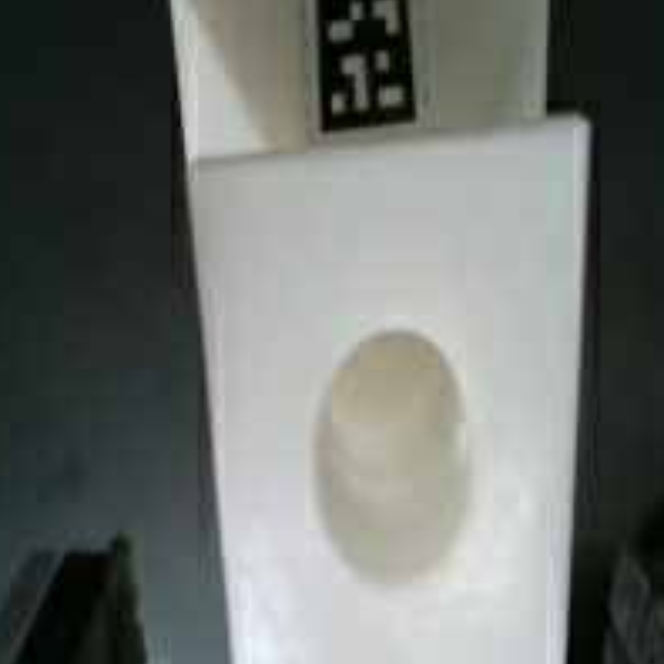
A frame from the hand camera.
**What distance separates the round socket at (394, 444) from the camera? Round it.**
10 centimetres.

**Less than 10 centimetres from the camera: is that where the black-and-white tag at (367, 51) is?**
Nope.

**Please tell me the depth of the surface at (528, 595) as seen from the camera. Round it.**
9 centimetres.

